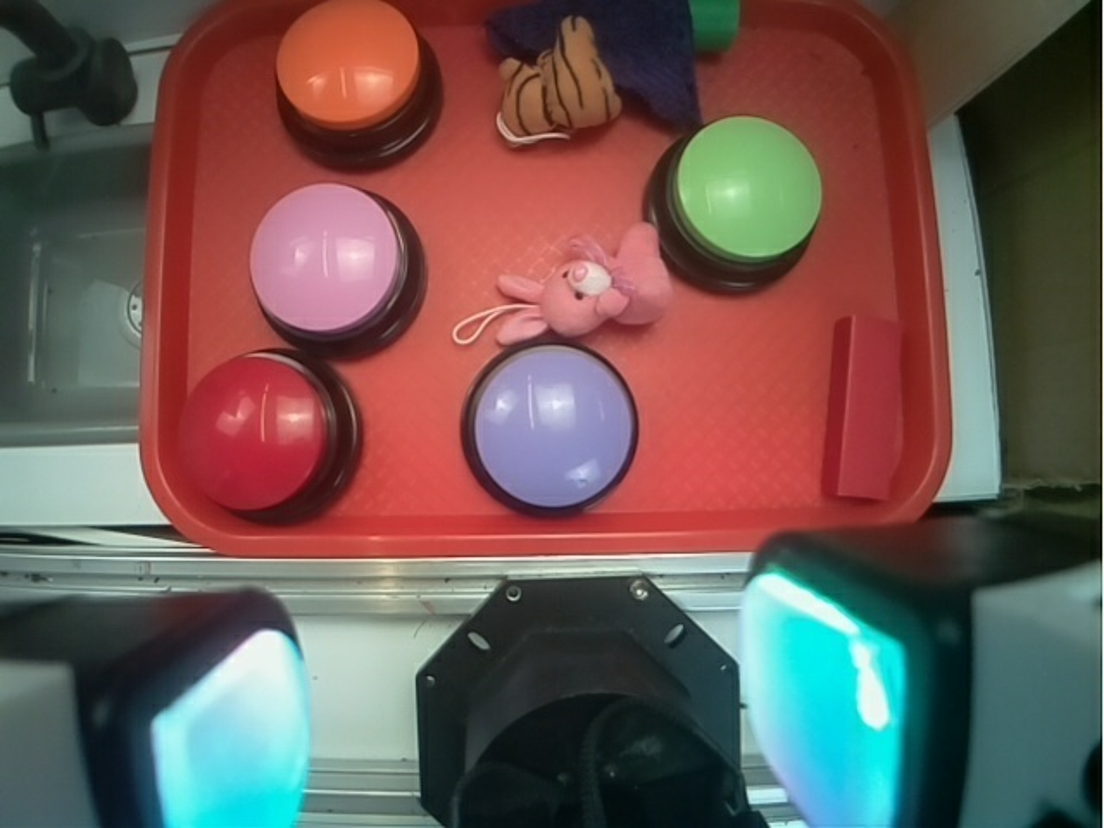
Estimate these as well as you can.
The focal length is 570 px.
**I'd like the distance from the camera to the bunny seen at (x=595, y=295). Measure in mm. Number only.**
261

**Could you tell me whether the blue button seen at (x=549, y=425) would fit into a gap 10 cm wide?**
yes

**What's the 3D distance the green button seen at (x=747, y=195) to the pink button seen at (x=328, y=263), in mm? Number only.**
198

